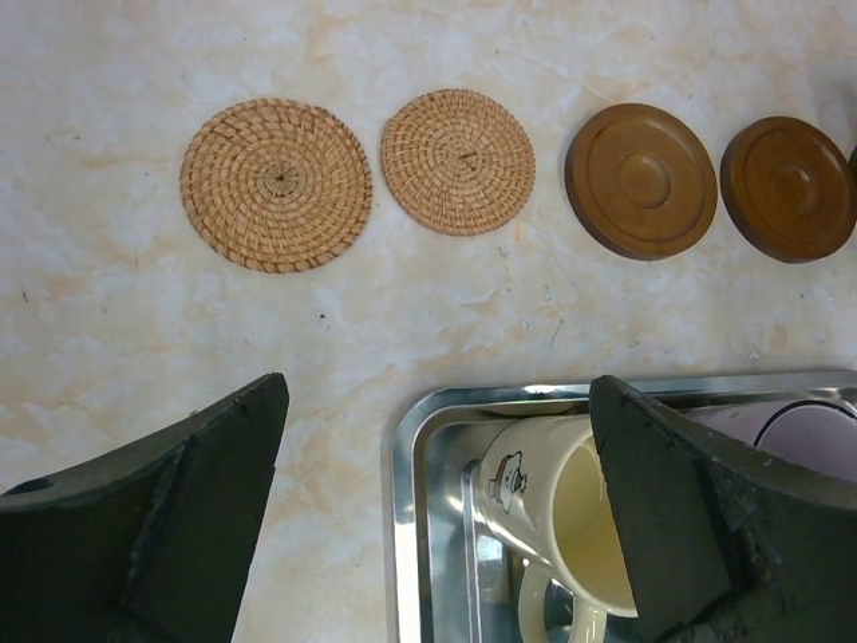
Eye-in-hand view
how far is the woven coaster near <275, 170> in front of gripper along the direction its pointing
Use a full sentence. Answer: The forward offset of the woven coaster near <275, 170> from the gripper's fingertips along the tool axis is 0.180 metres.
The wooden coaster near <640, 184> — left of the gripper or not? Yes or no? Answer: no
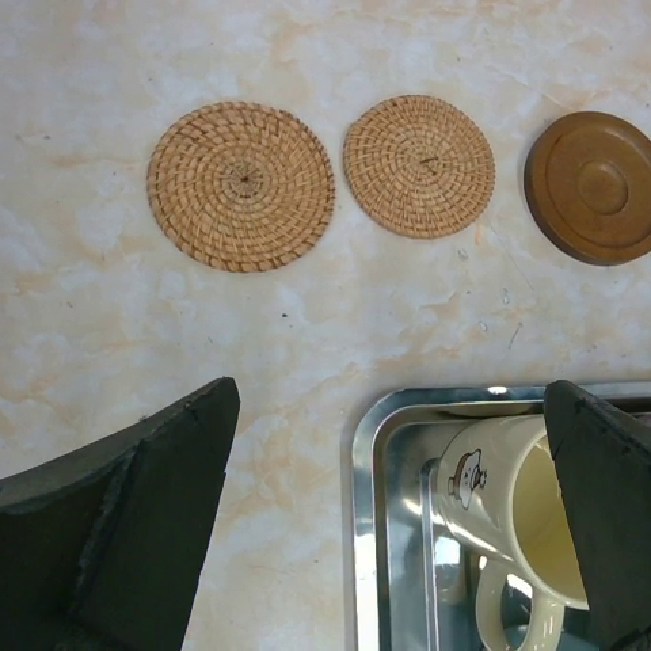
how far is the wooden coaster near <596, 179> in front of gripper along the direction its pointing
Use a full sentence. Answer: The forward offset of the wooden coaster near <596, 179> from the gripper's fingertips along the tool axis is 0.229 metres.
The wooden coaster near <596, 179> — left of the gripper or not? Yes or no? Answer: no
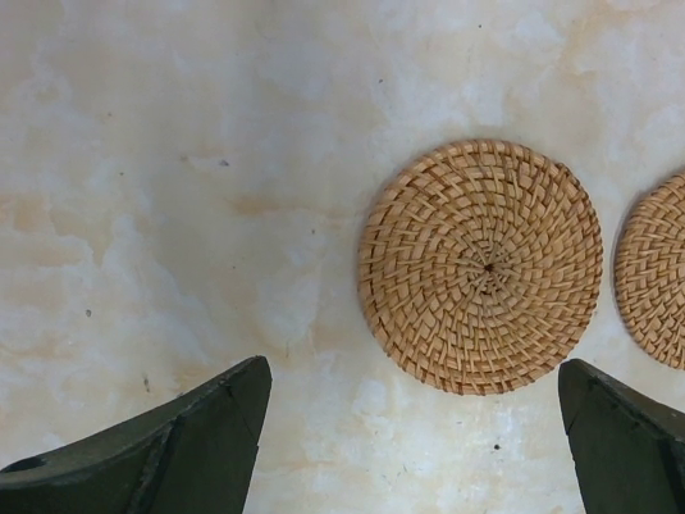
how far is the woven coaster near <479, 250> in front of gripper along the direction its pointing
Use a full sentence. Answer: The forward offset of the woven coaster near <479, 250> from the gripper's fingertips along the tool axis is 0.070 metres.
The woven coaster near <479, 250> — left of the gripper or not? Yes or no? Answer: no
